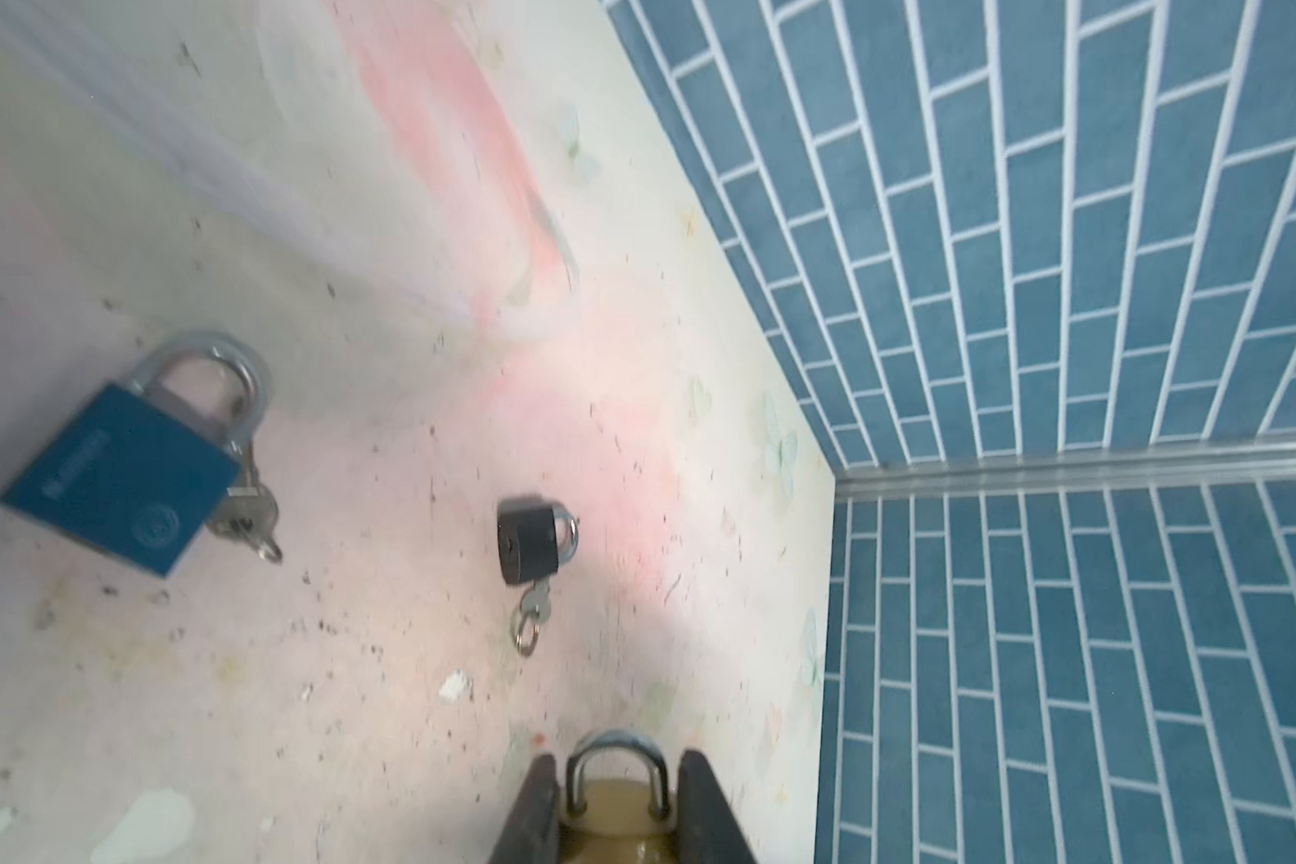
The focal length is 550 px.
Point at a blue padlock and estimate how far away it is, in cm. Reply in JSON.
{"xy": [130, 480], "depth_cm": 14.1}
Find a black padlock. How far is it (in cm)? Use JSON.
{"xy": [534, 551], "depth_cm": 26.0}
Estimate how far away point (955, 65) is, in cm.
37.9
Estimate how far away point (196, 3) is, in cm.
17.4
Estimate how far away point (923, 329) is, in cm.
56.9
